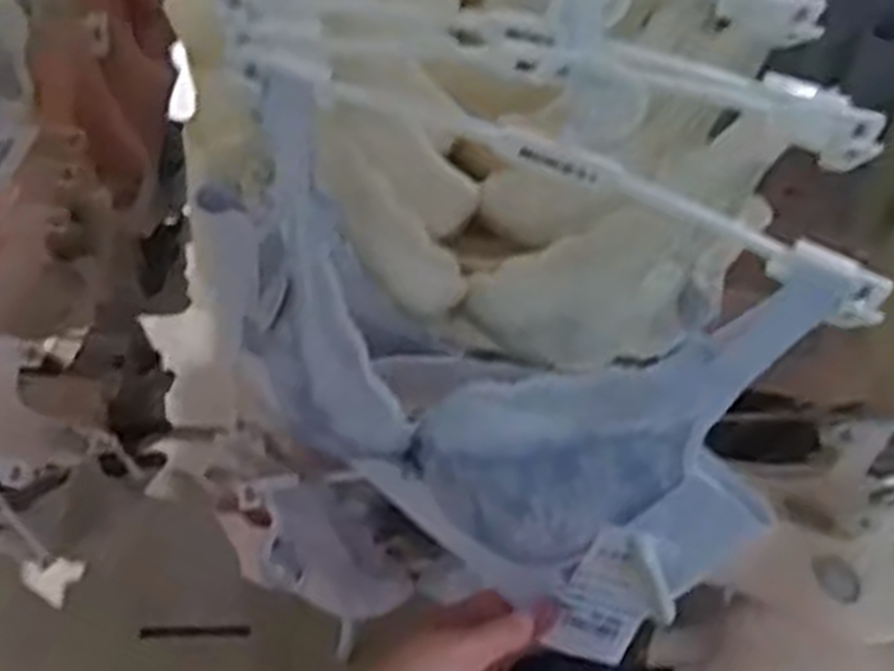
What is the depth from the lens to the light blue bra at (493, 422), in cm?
52.9
